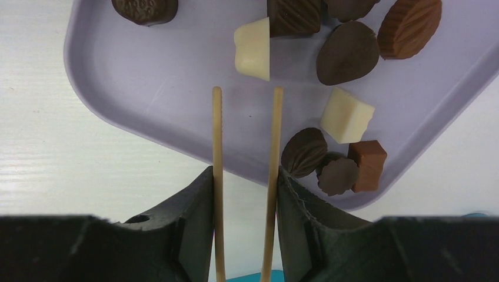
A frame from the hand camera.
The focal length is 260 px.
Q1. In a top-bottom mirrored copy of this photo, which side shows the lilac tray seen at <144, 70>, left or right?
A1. Left.

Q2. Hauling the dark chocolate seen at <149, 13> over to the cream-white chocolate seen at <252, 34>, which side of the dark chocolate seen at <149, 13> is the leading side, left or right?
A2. Right.

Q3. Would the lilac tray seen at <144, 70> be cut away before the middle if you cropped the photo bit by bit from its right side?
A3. No.

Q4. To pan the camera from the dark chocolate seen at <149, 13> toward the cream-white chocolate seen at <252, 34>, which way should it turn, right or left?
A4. Right.

